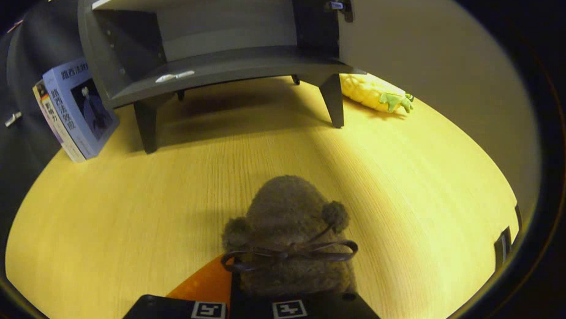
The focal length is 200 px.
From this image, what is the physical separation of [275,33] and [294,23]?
74mm

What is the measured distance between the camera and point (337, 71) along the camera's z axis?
0.278 metres

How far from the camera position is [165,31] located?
360 millimetres

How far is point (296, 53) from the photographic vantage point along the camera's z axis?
0.356 metres

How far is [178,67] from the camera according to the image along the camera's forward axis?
323mm

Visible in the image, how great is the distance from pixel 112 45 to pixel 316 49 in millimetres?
435

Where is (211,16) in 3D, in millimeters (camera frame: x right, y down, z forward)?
(-171, -454, 370)

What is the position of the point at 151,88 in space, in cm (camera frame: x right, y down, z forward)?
(-19.6, -12.9, 23.4)

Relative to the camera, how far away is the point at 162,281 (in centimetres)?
12.9

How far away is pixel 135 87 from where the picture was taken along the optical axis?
24.7 cm

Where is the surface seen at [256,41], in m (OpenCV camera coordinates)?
(-0.059, -0.384, 0.461)

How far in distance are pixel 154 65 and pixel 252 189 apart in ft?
1.415

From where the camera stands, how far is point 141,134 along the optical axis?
283 millimetres

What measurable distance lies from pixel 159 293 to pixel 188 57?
603 millimetres

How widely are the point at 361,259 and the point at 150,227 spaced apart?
237mm

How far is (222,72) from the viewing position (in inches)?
9.99

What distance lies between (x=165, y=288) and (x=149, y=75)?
0.436 meters

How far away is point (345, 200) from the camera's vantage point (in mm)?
223
